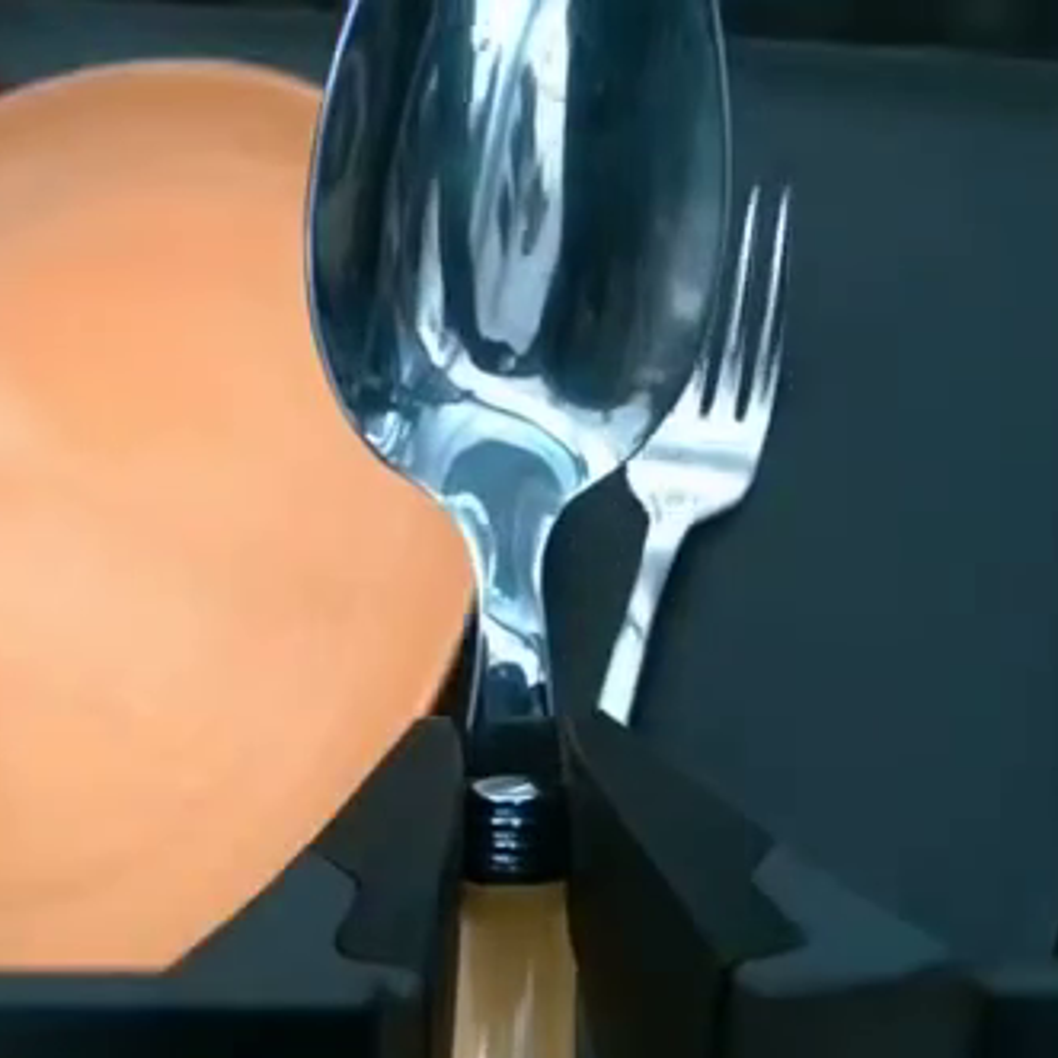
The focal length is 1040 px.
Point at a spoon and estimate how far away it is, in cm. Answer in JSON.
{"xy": [519, 180], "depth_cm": 10.9}
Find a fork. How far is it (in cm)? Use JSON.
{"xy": [688, 474], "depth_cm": 21.4}
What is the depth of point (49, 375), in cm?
27.9
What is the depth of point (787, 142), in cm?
23.9
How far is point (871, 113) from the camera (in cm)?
23.4
